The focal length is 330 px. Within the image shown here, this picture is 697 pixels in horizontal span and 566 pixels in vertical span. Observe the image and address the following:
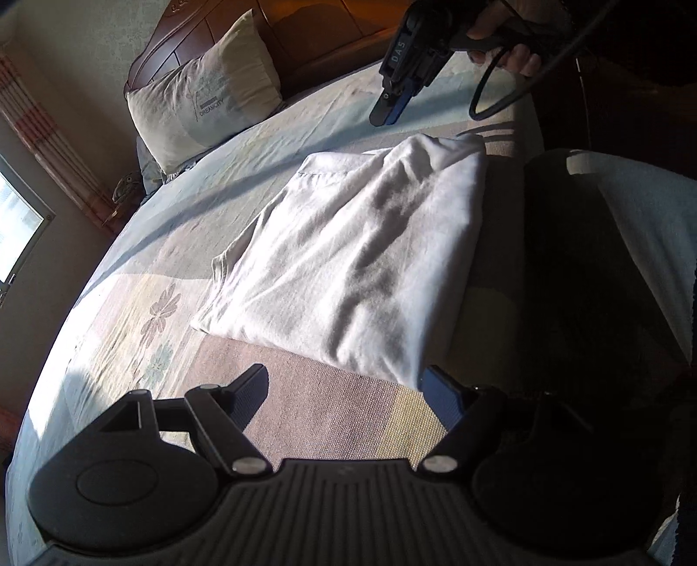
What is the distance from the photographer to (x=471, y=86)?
14.88 inches

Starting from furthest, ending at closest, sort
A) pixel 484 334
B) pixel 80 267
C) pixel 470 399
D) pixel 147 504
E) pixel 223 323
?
pixel 80 267 → pixel 223 323 → pixel 484 334 → pixel 470 399 → pixel 147 504

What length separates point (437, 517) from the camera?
0.045 metres

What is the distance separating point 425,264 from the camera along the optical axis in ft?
0.704

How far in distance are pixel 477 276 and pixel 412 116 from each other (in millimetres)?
306

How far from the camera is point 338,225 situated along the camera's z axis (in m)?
0.281

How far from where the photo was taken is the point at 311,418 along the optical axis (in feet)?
0.680

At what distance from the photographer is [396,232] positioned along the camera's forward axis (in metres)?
0.247

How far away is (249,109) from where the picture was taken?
0.826 m

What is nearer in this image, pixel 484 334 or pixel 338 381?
pixel 484 334

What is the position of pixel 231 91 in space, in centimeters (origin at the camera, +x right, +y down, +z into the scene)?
(-34.4, -59.1, 78.1)

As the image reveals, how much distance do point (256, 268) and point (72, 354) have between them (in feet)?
2.511

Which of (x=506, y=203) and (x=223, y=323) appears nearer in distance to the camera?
(x=506, y=203)

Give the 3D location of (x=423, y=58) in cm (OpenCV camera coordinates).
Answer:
(6.7, -20.1, 22.1)

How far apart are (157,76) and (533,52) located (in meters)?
1.644

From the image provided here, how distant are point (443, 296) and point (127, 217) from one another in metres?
2.128

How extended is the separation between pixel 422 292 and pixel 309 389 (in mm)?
105

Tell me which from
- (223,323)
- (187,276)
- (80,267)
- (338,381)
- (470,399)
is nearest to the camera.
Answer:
(470,399)

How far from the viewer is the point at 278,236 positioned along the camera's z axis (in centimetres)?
33.3

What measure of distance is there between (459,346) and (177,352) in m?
0.322

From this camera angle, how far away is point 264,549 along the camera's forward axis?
38mm

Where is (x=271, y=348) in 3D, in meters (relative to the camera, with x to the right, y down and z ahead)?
(-0.064, 0.050, 0.267)
